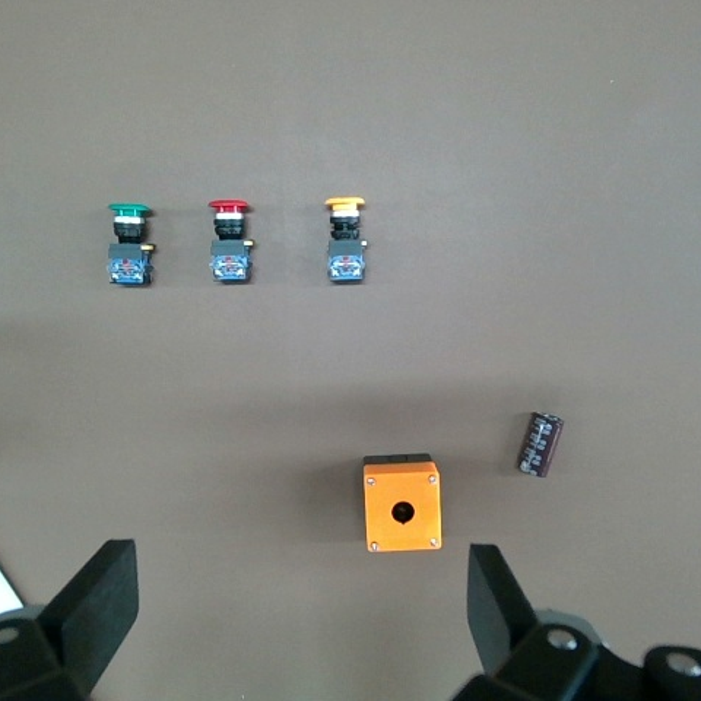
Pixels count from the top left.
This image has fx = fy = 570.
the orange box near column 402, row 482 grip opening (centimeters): 7.2
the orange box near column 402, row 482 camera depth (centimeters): 54.2
